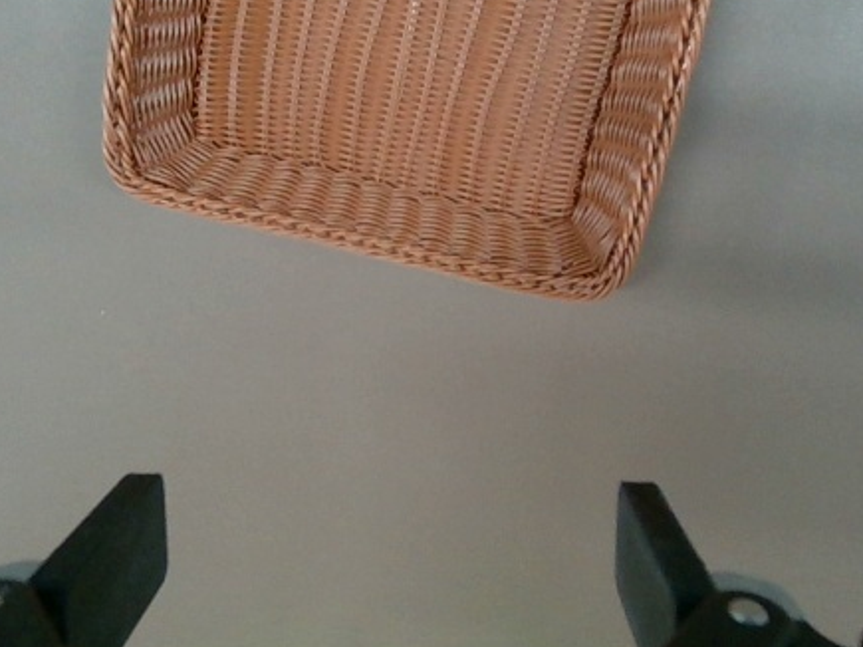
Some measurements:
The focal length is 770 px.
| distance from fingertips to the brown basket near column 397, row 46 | 39.7 centimeters. |
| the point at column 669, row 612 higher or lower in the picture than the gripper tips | Lower. |
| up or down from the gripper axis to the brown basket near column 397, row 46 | Up. |
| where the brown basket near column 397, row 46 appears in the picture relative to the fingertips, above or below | Above. |
